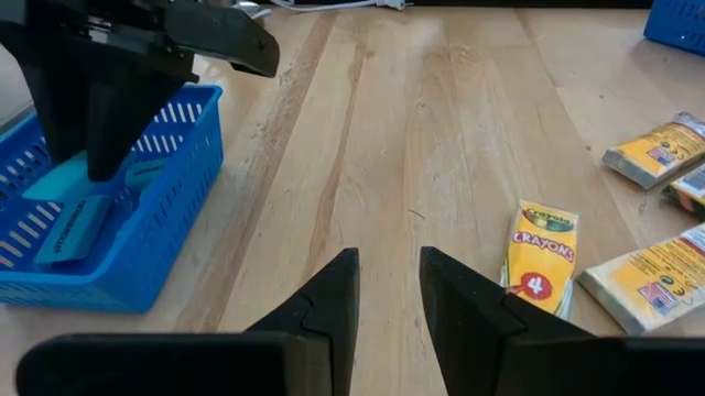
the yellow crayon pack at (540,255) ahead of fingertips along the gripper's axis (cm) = 7.8
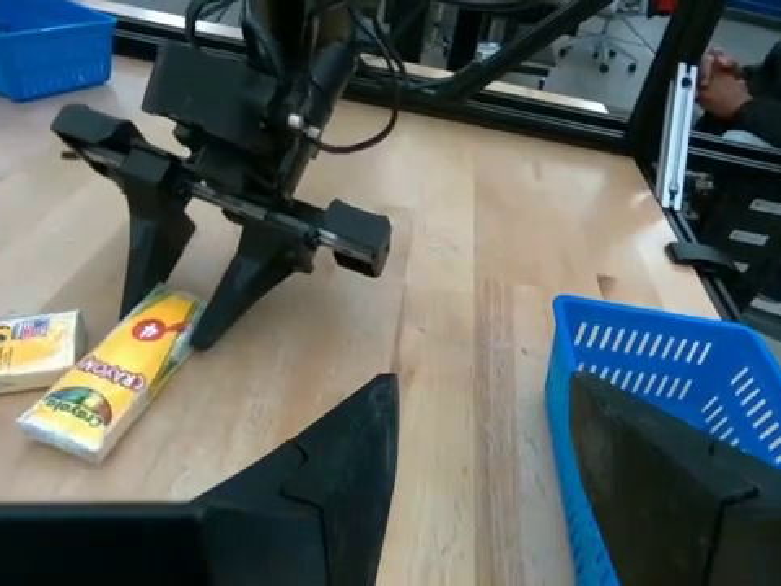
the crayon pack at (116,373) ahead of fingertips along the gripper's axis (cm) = 10.7
